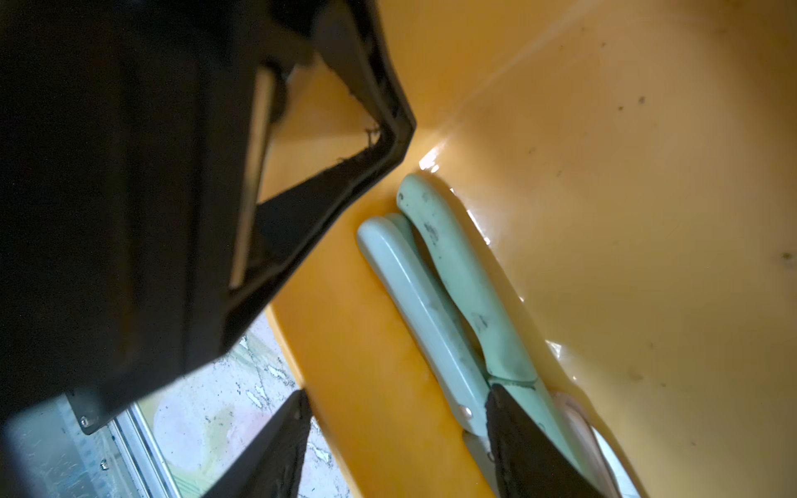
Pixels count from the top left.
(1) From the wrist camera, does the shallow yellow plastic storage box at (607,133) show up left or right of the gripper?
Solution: right
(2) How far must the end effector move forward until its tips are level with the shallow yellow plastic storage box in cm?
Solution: 4.6 centimeters
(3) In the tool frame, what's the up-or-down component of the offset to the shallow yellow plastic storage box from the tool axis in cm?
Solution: up 7.6 centimeters
